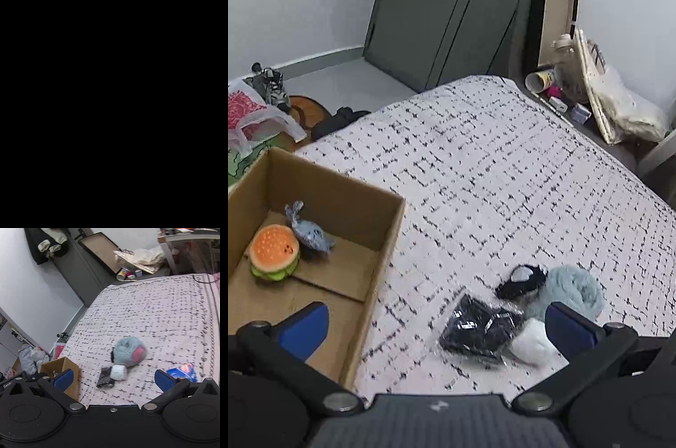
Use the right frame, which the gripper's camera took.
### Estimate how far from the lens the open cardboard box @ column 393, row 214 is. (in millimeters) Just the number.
320

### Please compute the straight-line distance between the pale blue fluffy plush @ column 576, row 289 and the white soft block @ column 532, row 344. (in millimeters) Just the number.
78

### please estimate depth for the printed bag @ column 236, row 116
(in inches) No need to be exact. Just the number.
35

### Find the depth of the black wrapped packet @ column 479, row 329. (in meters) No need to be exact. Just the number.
0.34

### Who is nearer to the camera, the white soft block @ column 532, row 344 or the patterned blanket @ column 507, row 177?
white soft block

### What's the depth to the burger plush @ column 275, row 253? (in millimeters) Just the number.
284

